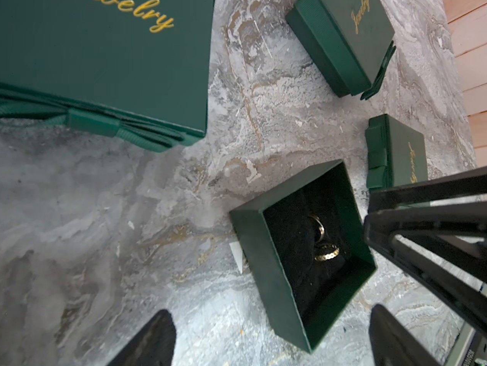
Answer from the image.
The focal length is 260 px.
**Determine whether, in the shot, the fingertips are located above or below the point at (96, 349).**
above

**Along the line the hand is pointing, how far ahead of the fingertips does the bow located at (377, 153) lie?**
0.168 metres

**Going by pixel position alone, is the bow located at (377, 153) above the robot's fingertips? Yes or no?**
yes

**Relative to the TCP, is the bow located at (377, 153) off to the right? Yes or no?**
yes

